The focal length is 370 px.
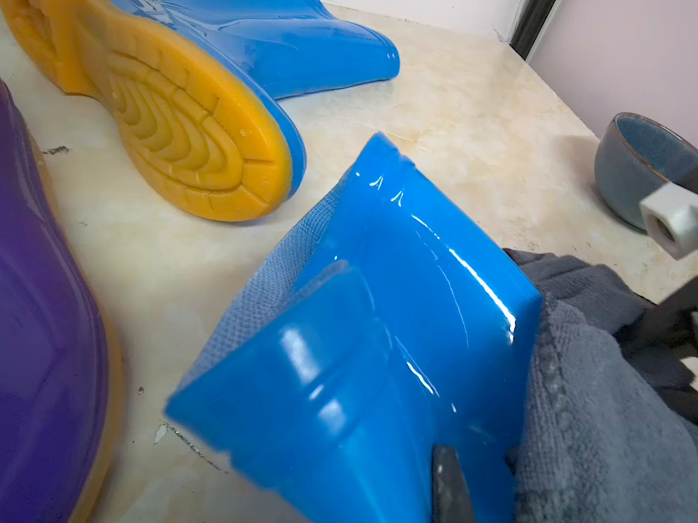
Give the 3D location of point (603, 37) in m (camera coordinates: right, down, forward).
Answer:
(0.407, -0.338, 0.530)

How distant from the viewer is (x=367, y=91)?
1.298ft

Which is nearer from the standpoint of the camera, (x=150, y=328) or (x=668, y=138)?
(x=150, y=328)

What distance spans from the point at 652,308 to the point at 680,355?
23 millimetres

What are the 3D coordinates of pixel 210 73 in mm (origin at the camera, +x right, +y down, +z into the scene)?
(-61, -82, 188)

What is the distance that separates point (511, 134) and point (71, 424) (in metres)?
0.442

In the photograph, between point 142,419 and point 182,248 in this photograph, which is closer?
point 142,419

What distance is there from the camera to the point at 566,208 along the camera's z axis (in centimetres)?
34.3

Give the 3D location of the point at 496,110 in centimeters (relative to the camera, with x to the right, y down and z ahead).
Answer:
(19.0, -18.1, 44.6)

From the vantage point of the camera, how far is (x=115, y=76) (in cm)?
22.7

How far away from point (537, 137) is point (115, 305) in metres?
0.445

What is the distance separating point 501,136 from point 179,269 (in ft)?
1.171

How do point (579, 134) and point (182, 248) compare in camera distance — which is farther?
point (579, 134)

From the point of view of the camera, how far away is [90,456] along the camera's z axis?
0.140m

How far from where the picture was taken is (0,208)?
169mm

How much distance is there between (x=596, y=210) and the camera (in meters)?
0.355

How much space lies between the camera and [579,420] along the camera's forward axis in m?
0.084

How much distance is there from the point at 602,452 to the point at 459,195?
10.33 inches

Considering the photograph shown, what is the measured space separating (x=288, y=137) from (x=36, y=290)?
11.9 centimetres

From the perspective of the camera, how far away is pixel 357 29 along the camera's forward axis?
0.389 metres

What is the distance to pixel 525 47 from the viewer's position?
0.662 meters

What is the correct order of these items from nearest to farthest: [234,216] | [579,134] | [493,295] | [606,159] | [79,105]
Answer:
[493,295] < [234,216] < [79,105] < [606,159] < [579,134]

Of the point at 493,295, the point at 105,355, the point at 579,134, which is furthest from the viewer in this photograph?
the point at 579,134
